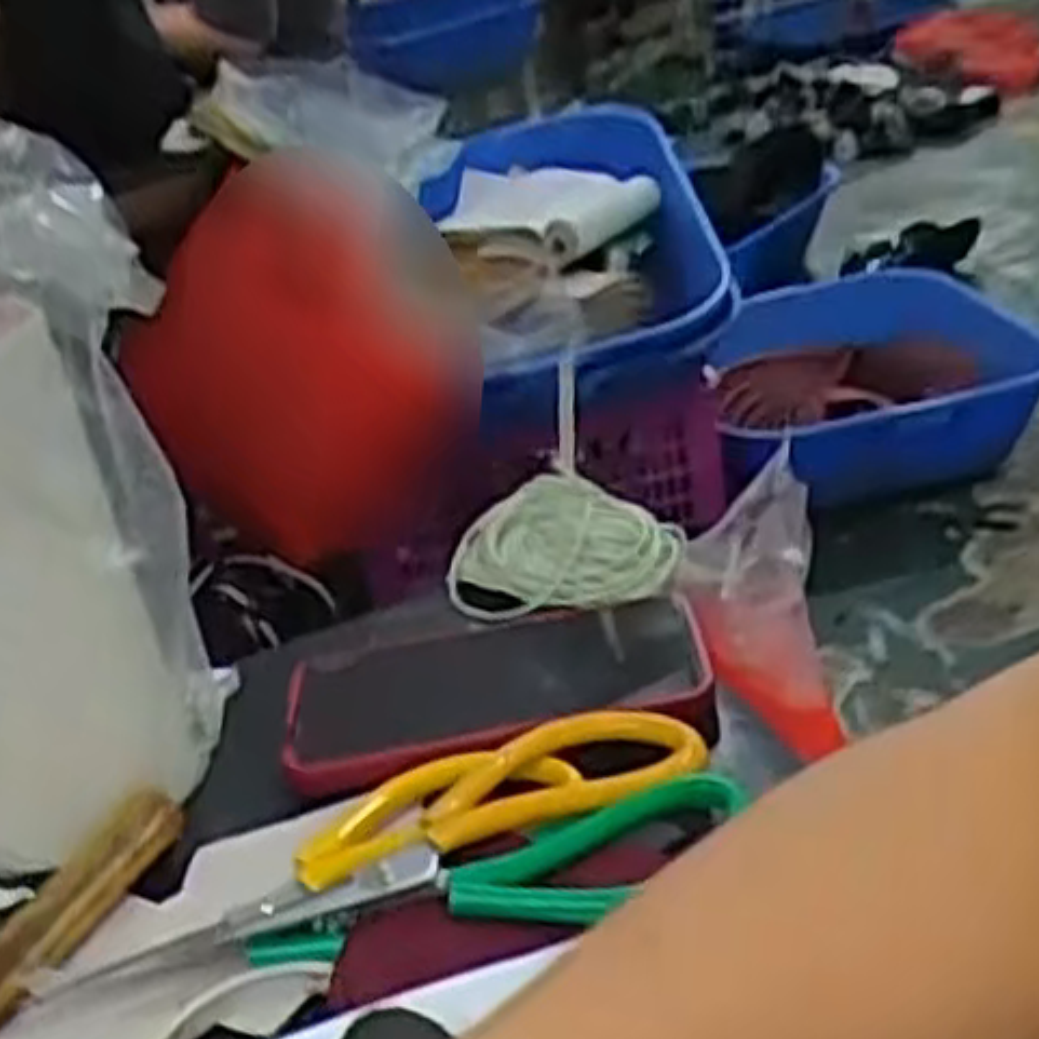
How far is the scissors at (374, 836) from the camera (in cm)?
52.0
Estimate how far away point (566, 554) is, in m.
0.67
